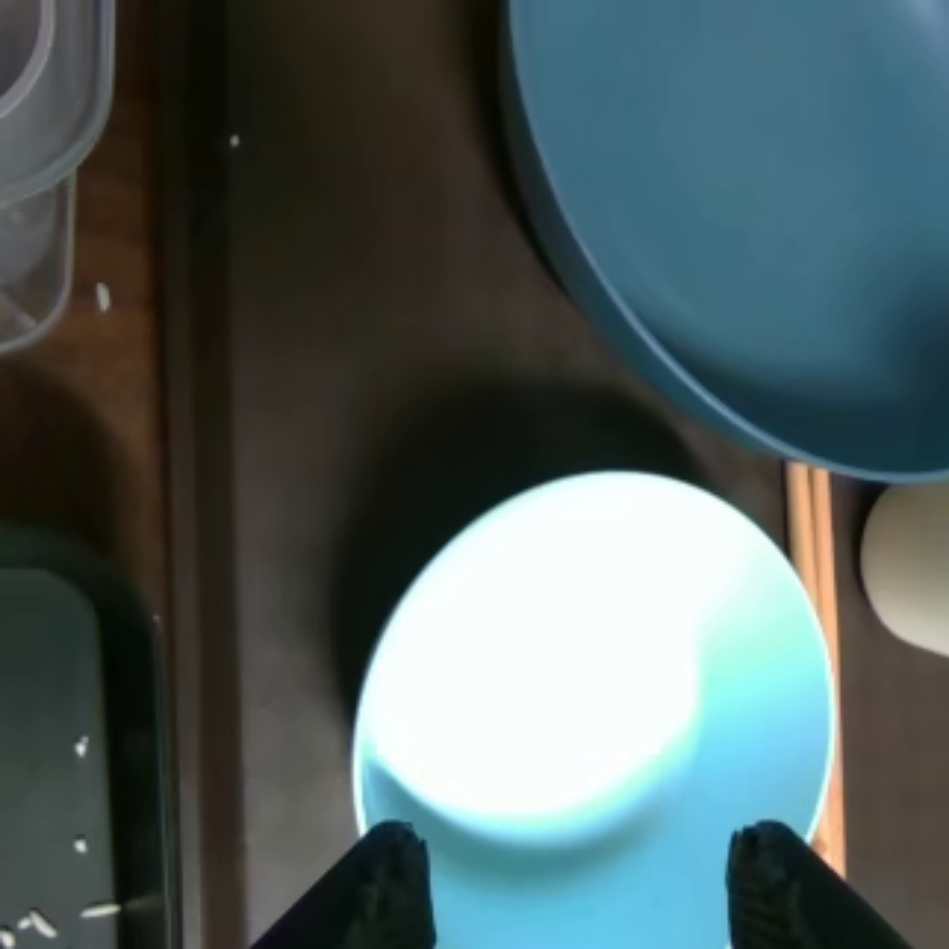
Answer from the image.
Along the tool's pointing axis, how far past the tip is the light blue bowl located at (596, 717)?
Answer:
roughly 0.139 m
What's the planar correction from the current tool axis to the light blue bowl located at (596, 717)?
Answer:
0.007 m to the right, 0.086 m down
